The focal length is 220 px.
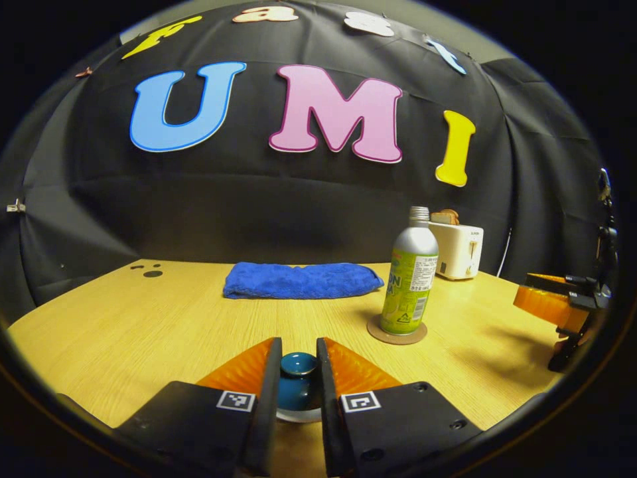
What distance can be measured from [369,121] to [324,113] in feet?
0.401

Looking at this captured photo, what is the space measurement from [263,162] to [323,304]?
38.5cm

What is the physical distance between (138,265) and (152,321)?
374 mm

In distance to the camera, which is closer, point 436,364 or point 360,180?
point 436,364

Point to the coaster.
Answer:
(415, 336)

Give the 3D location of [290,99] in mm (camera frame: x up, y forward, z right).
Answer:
(402, 425, -60)

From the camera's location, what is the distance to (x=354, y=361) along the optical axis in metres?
0.104

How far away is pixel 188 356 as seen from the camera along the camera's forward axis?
0.172 metres

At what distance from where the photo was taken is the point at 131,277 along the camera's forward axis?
1.192 ft

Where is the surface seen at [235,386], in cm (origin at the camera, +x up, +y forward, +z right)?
(-7.8, 7.0, -3.7)

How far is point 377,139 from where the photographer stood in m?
0.487

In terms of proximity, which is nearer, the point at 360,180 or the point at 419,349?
the point at 419,349

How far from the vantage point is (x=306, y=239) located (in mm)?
554

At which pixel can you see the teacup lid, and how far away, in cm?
[298,366], 10.8 cm

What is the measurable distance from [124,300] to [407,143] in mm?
787

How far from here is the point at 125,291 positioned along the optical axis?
287mm

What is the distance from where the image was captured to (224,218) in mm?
502

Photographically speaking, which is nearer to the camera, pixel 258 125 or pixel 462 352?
pixel 462 352

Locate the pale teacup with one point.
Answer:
[298, 416]

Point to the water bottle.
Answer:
(408,279)

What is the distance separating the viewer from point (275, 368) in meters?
0.095

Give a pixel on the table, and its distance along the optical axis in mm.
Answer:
(141, 325), 200 mm
